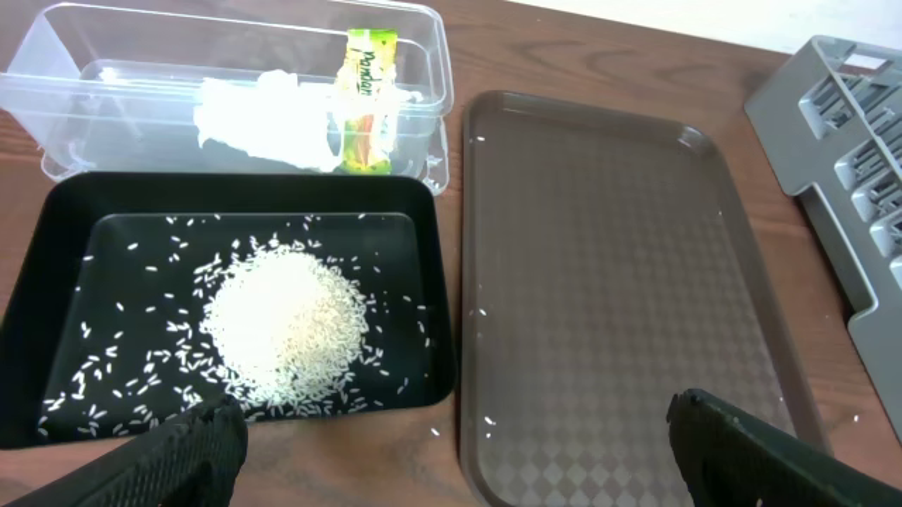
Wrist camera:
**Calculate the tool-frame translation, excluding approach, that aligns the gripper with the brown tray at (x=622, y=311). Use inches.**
right by 5.8, down by 5.9

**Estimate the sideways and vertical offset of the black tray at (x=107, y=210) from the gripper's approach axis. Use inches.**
left by 10.6, down by 2.0

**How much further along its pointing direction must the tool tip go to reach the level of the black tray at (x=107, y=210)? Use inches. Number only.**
10.2

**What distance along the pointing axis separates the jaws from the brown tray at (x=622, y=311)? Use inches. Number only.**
10.6

